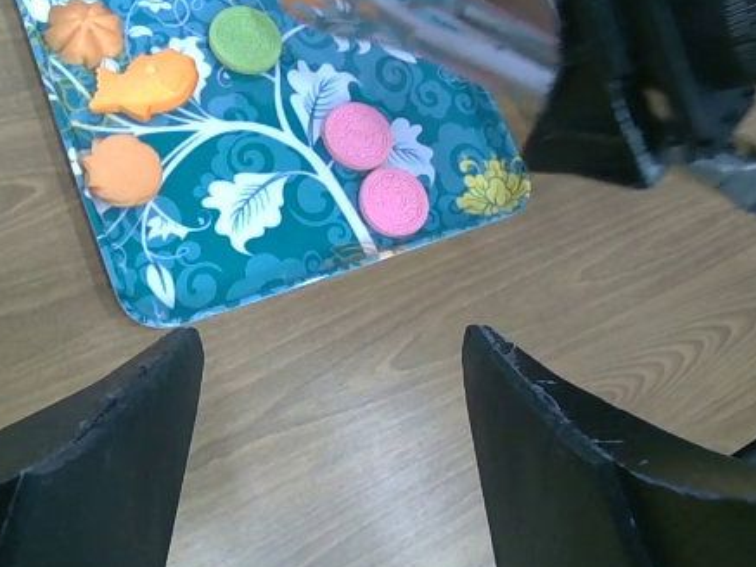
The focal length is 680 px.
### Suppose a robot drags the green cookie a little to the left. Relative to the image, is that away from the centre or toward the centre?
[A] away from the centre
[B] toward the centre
A

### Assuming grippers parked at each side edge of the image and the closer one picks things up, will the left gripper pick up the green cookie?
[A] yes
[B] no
A

